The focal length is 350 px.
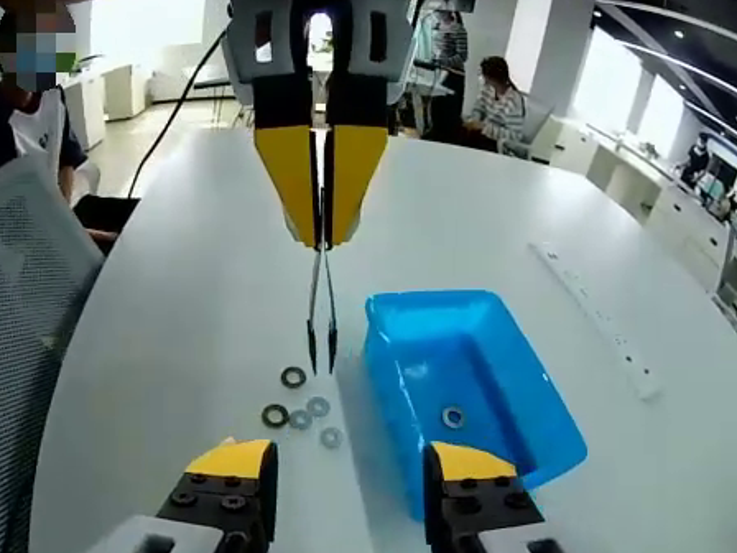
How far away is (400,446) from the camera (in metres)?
0.204

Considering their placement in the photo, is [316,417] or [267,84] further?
[316,417]

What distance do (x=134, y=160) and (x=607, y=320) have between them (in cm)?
298.7

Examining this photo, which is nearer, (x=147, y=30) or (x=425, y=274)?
(x=425, y=274)

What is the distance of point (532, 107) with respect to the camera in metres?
1.999

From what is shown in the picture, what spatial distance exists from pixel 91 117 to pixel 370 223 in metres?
3.448

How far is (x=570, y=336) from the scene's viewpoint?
1.135 ft

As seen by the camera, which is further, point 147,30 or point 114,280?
point 147,30

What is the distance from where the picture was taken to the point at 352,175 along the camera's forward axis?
0.125 metres

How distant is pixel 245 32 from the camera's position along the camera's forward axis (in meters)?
0.107

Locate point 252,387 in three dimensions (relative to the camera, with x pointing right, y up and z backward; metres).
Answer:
(-0.085, -0.082, -0.237)

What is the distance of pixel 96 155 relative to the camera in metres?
2.249

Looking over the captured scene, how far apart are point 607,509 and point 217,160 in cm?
70.1

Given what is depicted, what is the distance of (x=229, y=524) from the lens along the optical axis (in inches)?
2.34

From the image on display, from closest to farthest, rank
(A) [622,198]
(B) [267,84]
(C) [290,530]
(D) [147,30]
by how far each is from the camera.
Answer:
(B) [267,84] < (C) [290,530] < (A) [622,198] < (D) [147,30]

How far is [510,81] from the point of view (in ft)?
5.984

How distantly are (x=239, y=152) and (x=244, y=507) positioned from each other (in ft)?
2.047

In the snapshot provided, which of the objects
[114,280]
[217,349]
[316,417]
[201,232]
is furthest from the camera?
[201,232]

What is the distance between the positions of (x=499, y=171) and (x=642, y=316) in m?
0.468

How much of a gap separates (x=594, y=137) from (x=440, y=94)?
1605 mm

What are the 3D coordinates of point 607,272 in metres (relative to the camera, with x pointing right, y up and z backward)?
(0.403, 0.011, -0.486)

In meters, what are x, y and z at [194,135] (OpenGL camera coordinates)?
(-0.367, 0.305, -0.636)

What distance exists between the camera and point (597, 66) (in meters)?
3.237
